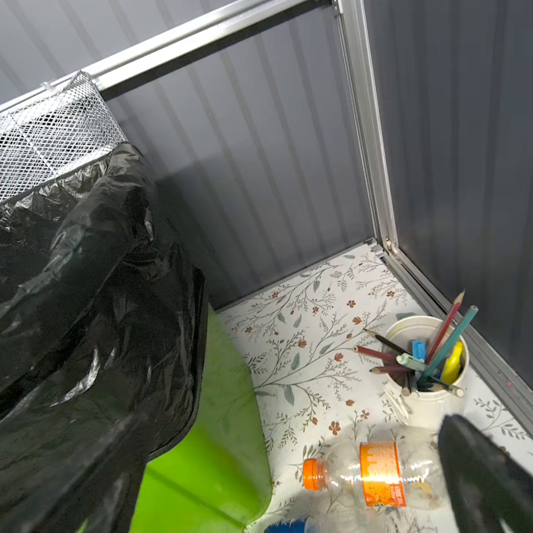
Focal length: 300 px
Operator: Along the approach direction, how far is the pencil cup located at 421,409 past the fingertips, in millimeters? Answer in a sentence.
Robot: Measured along the approach axis, the fingertips are short of the pencil cup located at 421,409 by 160 millimeters.
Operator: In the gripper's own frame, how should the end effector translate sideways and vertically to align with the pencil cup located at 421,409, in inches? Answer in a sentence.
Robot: In the gripper frame, pointing the fingers straight at the pencil cup located at 421,409 calls for a shift of 5.6 inches to the right and 7.8 inches down.
